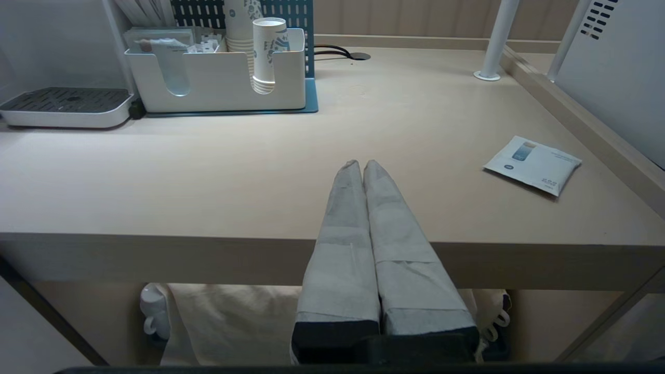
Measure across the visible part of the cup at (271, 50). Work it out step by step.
Actual size: about 5.9 cm
Endpoints: (253, 50), (290, 50)
Apparent size = 290 - 253 = 37 px
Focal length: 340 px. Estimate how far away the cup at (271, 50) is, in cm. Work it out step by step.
Depth = focal length * actual size / apparent size = 340 * 5.9 / 37 = 54.2 cm
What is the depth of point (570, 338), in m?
0.56
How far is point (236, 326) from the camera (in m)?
0.72
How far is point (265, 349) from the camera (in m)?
0.73
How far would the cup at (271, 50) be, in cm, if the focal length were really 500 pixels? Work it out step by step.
Depth = focal length * actual size / apparent size = 500 * 5.9 / 37 = 79.7 cm
